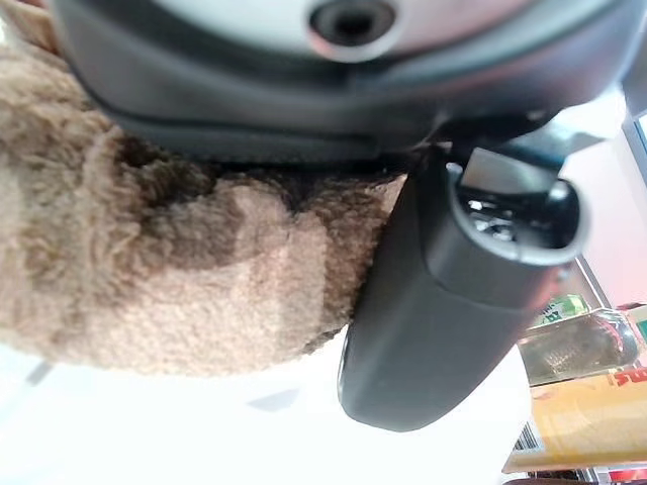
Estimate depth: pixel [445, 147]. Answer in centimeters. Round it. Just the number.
6

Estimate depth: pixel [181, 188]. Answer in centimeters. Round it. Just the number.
7

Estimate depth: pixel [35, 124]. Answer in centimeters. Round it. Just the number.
7

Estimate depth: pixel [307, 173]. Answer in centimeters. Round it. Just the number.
8

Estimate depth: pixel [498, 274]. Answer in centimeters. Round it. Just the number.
6

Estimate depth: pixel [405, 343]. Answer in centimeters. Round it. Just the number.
8

